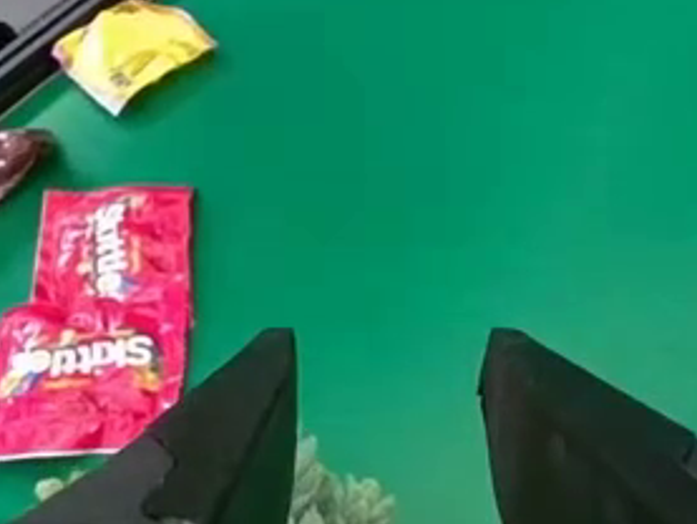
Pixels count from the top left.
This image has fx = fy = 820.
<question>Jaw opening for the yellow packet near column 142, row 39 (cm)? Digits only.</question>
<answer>7.2</answer>
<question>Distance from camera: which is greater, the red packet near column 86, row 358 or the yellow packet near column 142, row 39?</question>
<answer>yellow packet</answer>
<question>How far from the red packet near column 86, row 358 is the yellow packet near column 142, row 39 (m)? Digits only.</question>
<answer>0.198</answer>
